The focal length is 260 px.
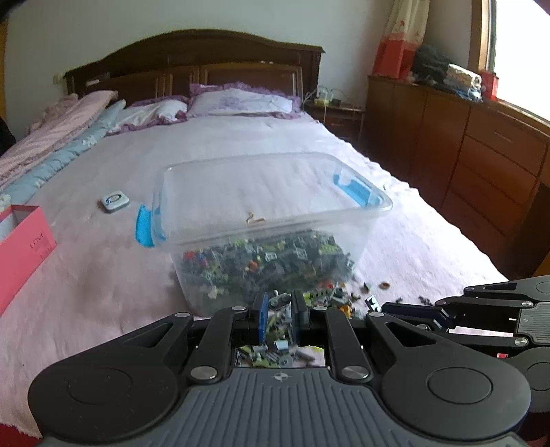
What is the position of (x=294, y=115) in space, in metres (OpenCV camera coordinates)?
(0.079, -0.731, 1.443)

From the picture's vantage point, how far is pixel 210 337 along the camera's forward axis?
0.253ft

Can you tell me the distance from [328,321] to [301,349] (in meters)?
0.209

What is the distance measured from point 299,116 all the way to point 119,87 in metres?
1.371

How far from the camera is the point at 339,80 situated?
184.7 cm

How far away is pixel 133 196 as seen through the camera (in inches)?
21.95

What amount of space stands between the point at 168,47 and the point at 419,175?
2.022 metres

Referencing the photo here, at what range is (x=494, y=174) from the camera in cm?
92.8

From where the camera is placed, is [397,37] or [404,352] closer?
[404,352]

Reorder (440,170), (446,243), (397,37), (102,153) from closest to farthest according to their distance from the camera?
(446,243)
(102,153)
(440,170)
(397,37)

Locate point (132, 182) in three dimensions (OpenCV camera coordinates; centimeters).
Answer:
(-42.0, -15.0, 62.6)

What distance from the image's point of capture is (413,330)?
77 millimetres

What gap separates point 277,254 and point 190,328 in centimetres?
20.1

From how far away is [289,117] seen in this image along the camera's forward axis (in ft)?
4.660

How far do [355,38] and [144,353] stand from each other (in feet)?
7.872

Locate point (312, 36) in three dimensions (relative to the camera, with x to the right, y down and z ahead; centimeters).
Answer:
(24.8, -158.6, 158.3)

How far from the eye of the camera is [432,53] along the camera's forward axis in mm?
1308

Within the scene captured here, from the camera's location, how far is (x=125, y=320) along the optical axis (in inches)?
11.09

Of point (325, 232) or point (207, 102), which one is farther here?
point (207, 102)

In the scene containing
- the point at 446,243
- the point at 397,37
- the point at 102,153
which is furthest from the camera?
the point at 397,37

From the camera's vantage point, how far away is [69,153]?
0.861 meters

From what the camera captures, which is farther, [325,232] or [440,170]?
[440,170]

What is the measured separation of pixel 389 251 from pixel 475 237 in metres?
1.069
